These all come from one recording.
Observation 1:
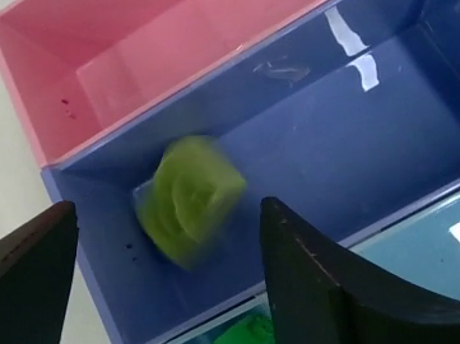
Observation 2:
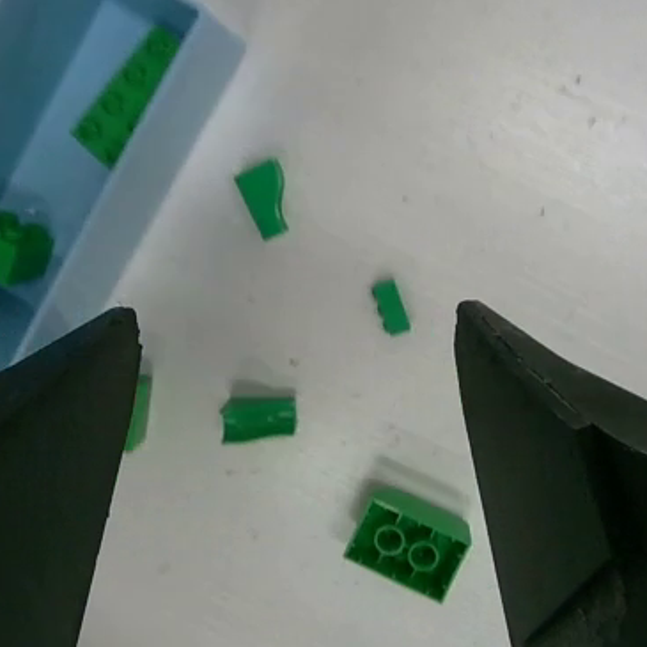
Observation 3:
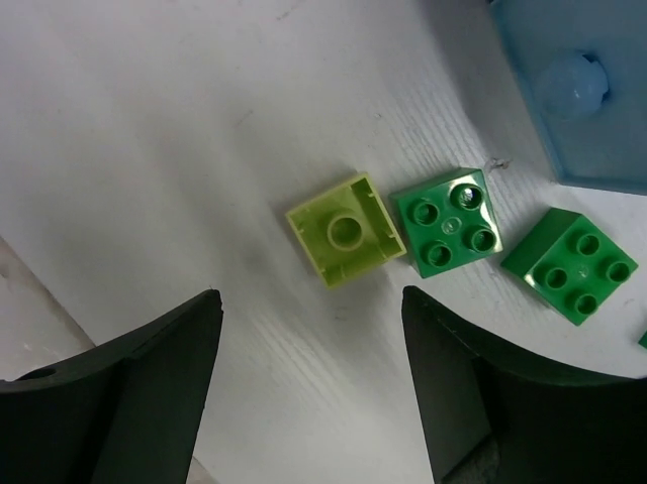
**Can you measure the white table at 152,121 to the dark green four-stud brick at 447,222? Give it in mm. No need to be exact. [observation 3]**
It comes to 116 mm.

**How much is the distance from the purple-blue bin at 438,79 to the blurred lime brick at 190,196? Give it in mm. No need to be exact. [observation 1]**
approx 121 mm

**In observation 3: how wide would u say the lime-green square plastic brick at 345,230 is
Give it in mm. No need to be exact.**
31 mm, roughly.

